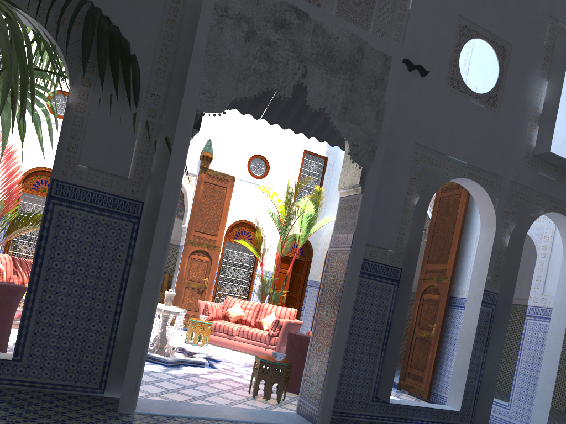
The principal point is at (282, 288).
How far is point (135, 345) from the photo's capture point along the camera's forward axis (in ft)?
8.10

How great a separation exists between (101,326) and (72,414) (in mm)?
543

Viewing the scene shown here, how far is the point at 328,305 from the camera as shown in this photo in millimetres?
3075

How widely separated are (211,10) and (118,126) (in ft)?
2.56

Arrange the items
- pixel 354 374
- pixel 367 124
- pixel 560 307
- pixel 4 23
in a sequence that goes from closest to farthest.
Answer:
pixel 4 23 < pixel 367 124 < pixel 354 374 < pixel 560 307

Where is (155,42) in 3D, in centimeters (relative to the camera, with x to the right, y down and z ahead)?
(-71, -136, 267)

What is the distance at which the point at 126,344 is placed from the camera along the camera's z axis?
2738 mm

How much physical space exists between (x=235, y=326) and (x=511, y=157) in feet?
12.8

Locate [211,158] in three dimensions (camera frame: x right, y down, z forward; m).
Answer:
(-1.10, -1.99, 7.43)

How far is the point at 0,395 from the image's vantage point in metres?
2.35

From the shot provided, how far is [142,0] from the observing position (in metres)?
2.63

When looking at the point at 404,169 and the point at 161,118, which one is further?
the point at 404,169

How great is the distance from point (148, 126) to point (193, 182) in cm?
482

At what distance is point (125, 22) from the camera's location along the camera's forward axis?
8.54ft

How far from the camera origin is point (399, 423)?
3.53m

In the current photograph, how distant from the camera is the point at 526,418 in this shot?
4.21 metres

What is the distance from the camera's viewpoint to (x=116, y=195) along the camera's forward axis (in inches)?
104

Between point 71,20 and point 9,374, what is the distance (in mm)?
1816

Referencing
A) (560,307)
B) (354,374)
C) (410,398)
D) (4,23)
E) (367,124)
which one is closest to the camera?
(4,23)

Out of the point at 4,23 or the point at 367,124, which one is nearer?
the point at 4,23

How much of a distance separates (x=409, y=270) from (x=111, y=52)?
7.40 feet

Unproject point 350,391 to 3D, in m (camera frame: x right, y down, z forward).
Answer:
(0.47, 0.71, 3.35)

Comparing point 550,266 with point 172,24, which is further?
point 550,266
